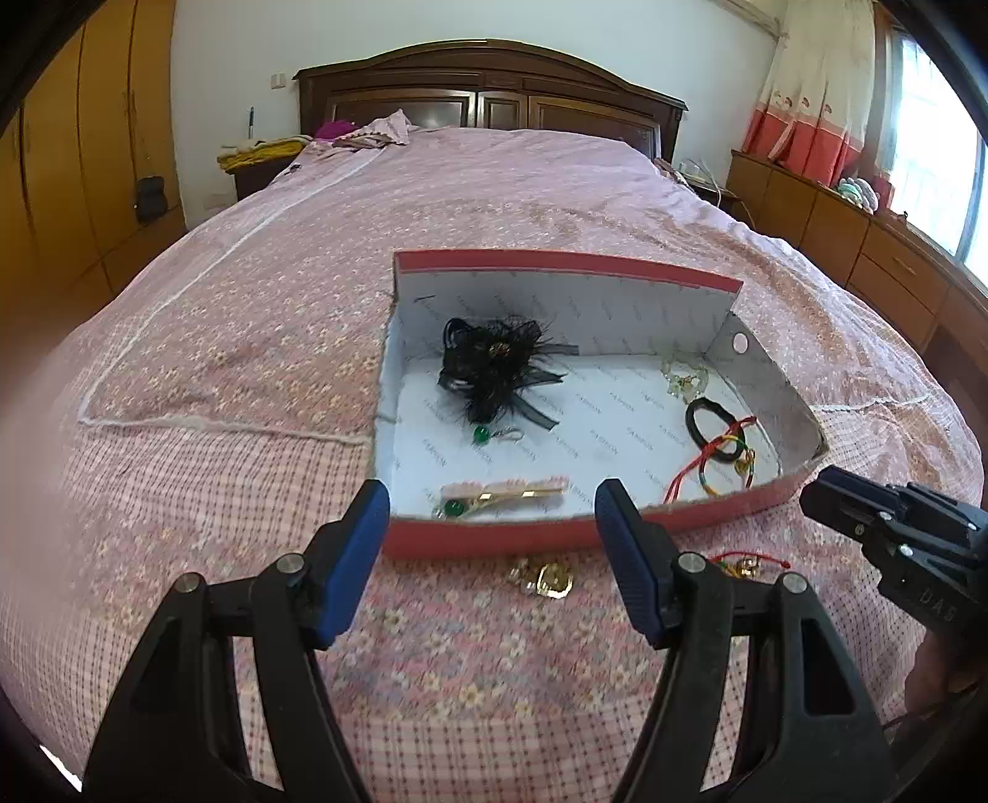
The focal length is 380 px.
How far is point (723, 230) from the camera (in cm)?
74.3
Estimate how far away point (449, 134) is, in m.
1.239
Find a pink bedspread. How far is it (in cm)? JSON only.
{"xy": [200, 425], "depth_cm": 21.8}
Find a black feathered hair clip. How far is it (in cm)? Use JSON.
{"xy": [485, 361], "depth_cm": 22.6}
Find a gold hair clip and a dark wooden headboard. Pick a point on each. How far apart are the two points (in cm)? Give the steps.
Gold hair clip: pixel (461, 497), depth: about 18.6 cm
Dark wooden headboard: pixel (471, 82), depth: about 140.1 cm
Offset in the image plane: about 158.6 cm
Depth offset = 140.1 - 18.6 = 121.5 cm
Total distance = sqrt(offset in the image plane^2 + depth offset^2) = sqrt(158.6^2 + 121.5^2) = 199.8 cm
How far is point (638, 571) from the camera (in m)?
0.074
